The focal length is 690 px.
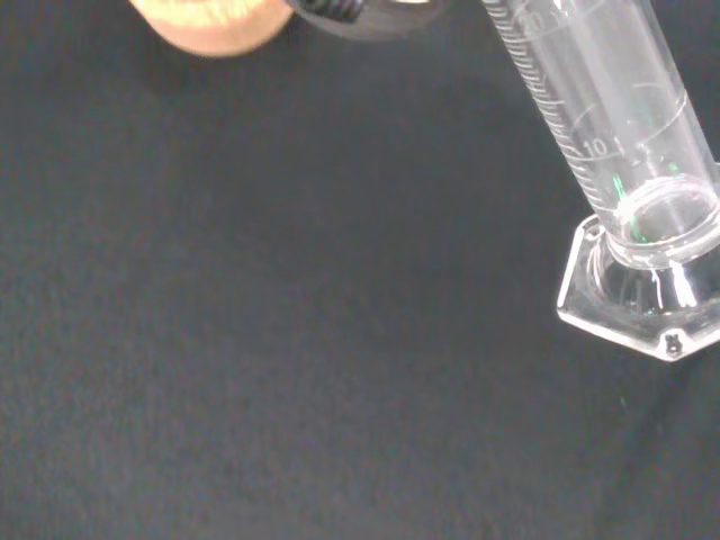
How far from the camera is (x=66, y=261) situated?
1.014 feet

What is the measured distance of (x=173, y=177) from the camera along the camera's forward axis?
31.0cm

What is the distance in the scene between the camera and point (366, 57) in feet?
1.015

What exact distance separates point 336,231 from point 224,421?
98 mm

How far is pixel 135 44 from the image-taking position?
0.311 meters

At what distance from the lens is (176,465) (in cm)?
30.4

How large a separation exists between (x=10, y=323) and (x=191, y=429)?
0.094 m

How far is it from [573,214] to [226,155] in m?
0.156

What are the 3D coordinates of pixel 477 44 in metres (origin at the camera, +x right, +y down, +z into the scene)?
(0.051, -0.101, 0.309)

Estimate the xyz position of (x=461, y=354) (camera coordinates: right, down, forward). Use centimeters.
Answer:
(4.4, 3.7, 30.4)

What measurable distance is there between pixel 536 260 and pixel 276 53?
0.149 meters

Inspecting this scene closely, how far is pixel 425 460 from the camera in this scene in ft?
0.990

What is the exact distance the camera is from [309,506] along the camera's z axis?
11.87 inches

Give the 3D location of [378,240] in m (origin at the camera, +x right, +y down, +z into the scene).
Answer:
(0.007, -0.014, 0.307)

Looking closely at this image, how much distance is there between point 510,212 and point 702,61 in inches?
4.19

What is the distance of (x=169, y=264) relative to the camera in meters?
0.308

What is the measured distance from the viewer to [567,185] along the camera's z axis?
1.002ft

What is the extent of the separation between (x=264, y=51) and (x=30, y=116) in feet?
0.358
